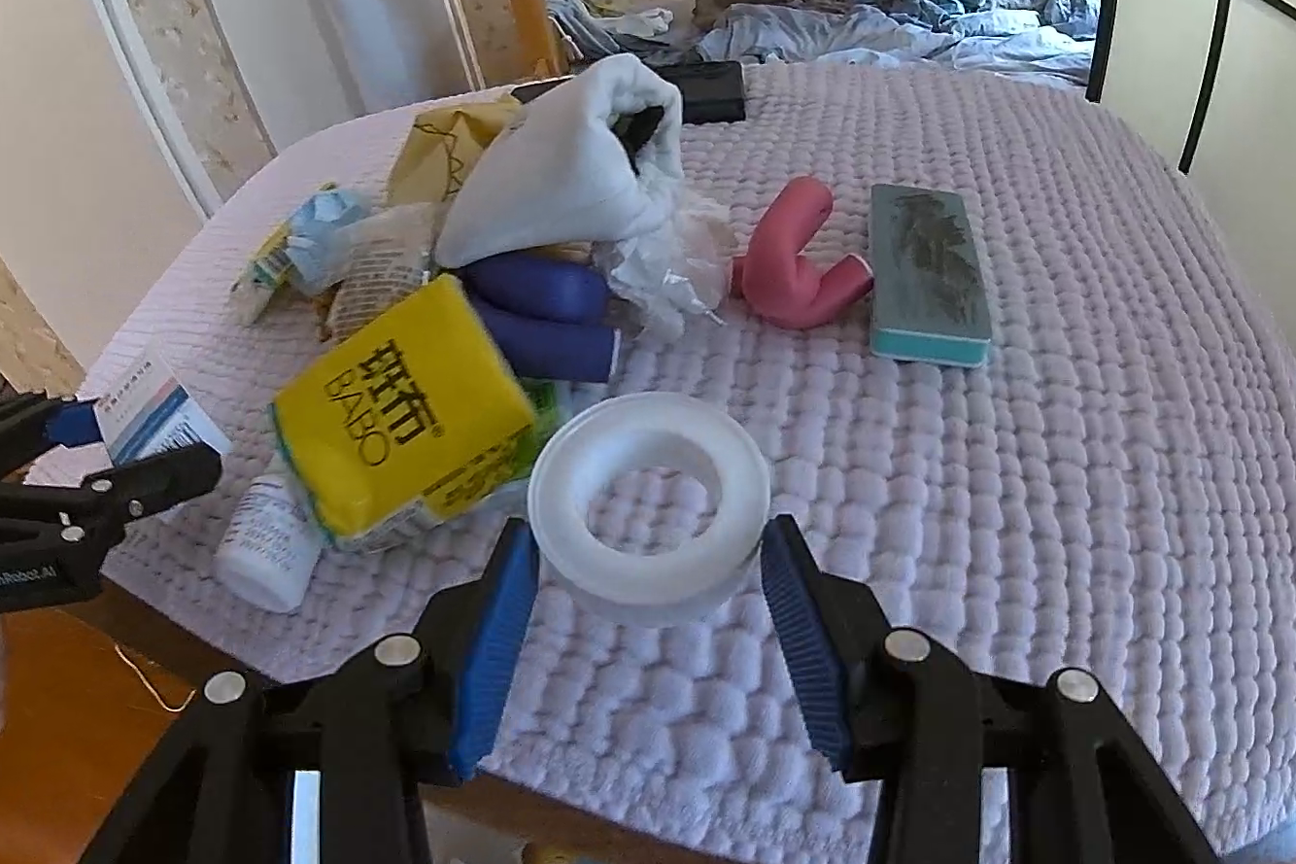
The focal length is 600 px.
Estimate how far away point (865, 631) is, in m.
0.08
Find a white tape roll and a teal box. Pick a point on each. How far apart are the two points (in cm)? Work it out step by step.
White tape roll: pixel (641, 429), depth ≈ 13.7 cm
Teal box: pixel (927, 297), depth ≈ 20.6 cm
Gap in the image plane ≈ 11.3 cm
Depth gap = 20.6 - 13.7 = 6.9 cm
Total distance = sqrt(gap in the image plane^2 + depth gap^2) = sqrt(11.3^2 + 6.9^2) = 13.2 cm
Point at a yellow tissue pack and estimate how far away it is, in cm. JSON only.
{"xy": [409, 420], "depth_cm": 17.2}
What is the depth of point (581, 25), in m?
1.62
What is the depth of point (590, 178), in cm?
17.6
